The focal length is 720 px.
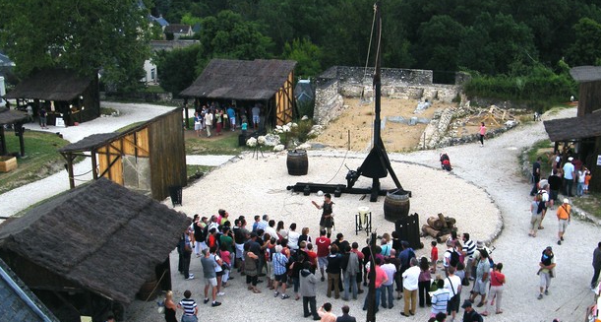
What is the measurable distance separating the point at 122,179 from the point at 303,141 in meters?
11.3

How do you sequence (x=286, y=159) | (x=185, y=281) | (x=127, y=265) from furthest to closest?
(x=286, y=159) → (x=185, y=281) → (x=127, y=265)

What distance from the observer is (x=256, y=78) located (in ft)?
110

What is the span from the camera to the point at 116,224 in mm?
14409

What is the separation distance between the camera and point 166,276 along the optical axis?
1549 centimetres

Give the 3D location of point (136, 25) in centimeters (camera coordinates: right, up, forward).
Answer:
(-868, 718, 3836)

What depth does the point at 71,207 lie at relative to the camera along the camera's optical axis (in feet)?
46.6

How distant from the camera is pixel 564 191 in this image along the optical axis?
21586mm

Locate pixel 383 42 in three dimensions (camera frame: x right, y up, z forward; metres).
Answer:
(5.50, 7.85, 47.69)

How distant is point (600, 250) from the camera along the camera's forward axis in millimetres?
15169

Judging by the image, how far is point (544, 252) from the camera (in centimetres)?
1495

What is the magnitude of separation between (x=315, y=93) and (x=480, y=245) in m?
21.1

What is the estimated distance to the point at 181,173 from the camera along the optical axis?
23.3 meters

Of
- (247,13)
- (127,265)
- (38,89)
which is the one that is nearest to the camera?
(127,265)

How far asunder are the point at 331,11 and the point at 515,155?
2760 centimetres

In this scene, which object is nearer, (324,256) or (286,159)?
(324,256)

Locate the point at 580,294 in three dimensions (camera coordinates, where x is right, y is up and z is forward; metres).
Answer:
(6.07, -2.90, 15.33)

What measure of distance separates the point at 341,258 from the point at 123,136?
345 inches

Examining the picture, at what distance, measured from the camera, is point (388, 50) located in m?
48.8

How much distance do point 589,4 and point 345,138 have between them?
103 feet

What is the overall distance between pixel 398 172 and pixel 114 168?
9444mm

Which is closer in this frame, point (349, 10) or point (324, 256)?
point (324, 256)

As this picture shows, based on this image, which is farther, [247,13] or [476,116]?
[247,13]
